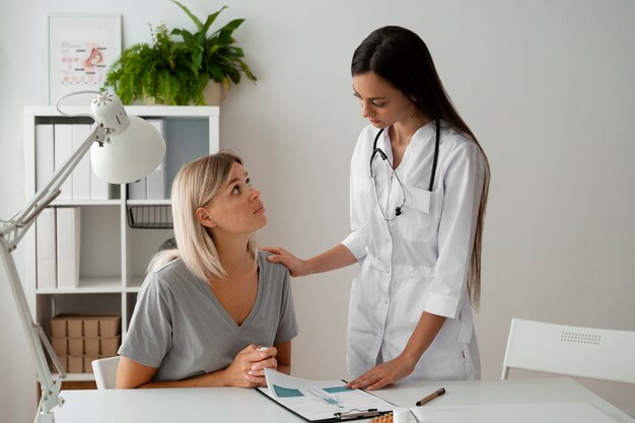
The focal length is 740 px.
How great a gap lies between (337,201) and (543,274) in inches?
41.9

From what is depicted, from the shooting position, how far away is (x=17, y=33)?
10.6ft

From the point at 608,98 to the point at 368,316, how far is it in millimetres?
2116

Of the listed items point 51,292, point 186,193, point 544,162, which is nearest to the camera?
point 186,193

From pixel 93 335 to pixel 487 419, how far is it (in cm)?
201

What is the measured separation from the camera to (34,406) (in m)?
3.19

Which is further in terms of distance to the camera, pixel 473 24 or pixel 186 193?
pixel 473 24

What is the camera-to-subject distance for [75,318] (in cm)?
308

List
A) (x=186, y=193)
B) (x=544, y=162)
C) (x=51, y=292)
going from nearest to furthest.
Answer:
(x=186, y=193), (x=51, y=292), (x=544, y=162)

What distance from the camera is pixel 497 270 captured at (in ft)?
11.6

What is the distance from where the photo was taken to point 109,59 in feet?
10.7

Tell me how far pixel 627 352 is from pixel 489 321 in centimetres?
158

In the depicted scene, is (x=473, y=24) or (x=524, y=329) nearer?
(x=524, y=329)

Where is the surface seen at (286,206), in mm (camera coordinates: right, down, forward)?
(-144, -24, 3412)

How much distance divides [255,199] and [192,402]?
56cm

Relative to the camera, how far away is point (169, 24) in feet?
10.8

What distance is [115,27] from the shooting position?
326 centimetres

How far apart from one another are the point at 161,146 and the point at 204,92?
1.84 m

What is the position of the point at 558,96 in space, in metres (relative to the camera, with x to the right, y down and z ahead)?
(1.15, -0.55, 3.51)

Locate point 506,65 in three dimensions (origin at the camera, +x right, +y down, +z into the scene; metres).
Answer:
(0.89, -0.69, 3.46)

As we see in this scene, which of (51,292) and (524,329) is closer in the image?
(524,329)

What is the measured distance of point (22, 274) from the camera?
3.28 metres

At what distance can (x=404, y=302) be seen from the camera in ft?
6.41
